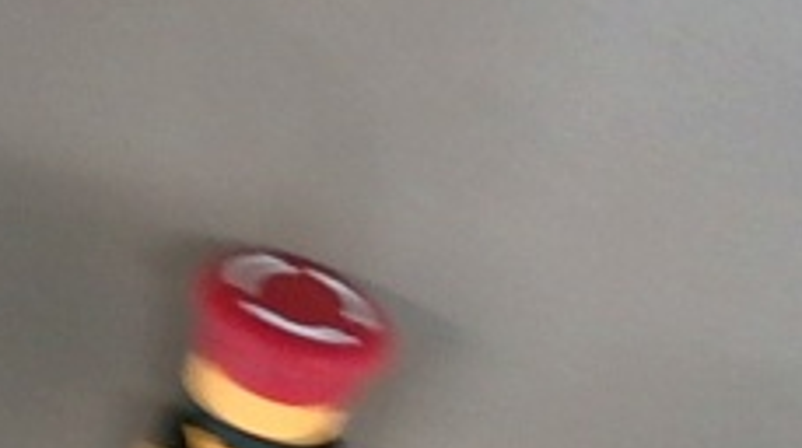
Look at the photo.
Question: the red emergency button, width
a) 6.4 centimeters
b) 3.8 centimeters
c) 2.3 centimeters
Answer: b) 3.8 centimeters

